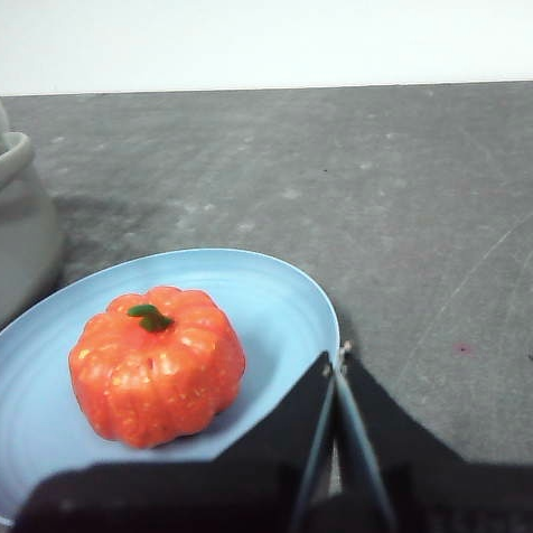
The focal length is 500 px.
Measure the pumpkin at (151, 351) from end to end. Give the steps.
Real size ≈ 7.5 cm
Opposite edges: (133, 295), (179, 435)
Apparent size = √((179 - 133)² + (435 - 295)²) = 147 px
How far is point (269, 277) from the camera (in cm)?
33.8
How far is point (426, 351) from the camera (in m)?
0.29
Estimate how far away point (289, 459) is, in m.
0.08
